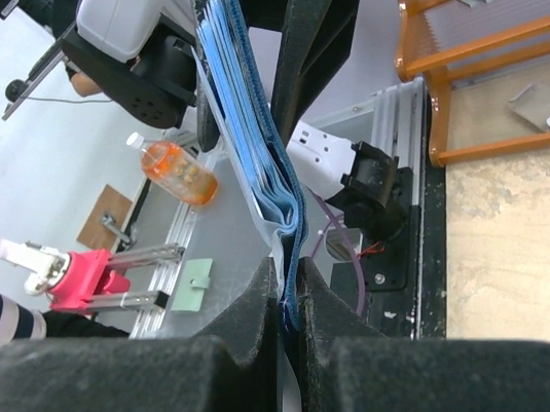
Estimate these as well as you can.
Compare the depth of the point at (x=211, y=196) and the point at (x=92, y=211); which is closer to the camera?
the point at (x=211, y=196)
From the camera's point of view, which is nearer: the point at (x=315, y=268) or the point at (x=439, y=60)?
the point at (x=315, y=268)
Is the camera more than 5800 millimetres away from the point at (x=119, y=240)? Yes or no?
no
What is the depth value of the point at (x=460, y=301)? Roughly is fine. Say it as you would aloud.
four hundred sixty-nine millimetres
quick q: the point at (x=297, y=91) under 80 millimetres from the cam? Yes or no?
no
How far are the point at (x=439, y=60) and the point at (x=315, y=268) from each other? Roughly is fine. Say it as you would aloud.
four hundred forty-one millimetres
Distance, the point at (x=211, y=196) to the point at (x=297, y=91)? Roughly is fine. Say it as you would aloud.
seven hundred fifty-three millimetres
how far away is the point at (x=119, y=240) from the point at (x=460, y=301)
Roughly is fine. Say it as you would aloud.
two thousand six hundred sixty-three millimetres
